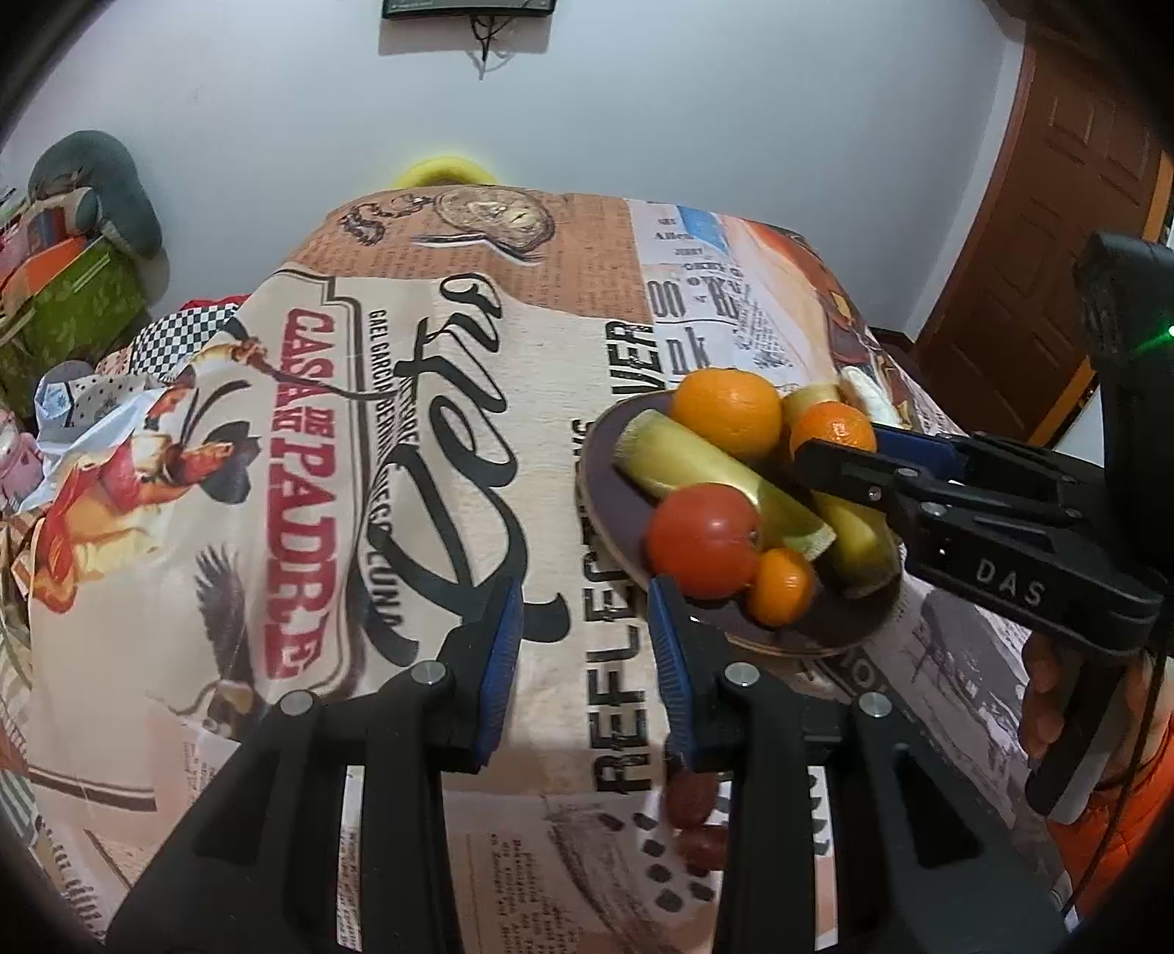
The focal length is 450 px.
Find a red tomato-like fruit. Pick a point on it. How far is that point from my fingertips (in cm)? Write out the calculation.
Where the fingertips would meet: pixel (587, 590), depth ≈ 13.1 cm
Red tomato-like fruit: pixel (703, 531), depth ≈ 16.2 cm
Forward = object depth - fingertip depth = 16.2 - 13.1 = 3.1 cm
Right of the fingertips ≈ 4.3 cm
Down from the fingertips ≈ -1.3 cm
Straight-line distance = sqrt(forward^2 + right^2 + down^2) = sqrt(3.1^2 + 4.3^2 + (-1.3)^2) = 5.5 cm
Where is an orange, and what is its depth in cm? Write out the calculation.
Location: (731, 409)
Edge pixels: (685, 378), (779, 437)
Apparent span = sqrt((779 - 685)^2 + (437 - 378)^2) = 111 px
Real span ≈ 6.0 cm
Depth = focal length * real span / apparent span = 450 * 6.0 / 111 = 24.3 cm
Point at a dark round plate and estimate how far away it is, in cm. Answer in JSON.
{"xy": [837, 624], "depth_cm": 18.0}
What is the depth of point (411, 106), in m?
0.77
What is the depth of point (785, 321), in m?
0.38
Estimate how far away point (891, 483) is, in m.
0.12
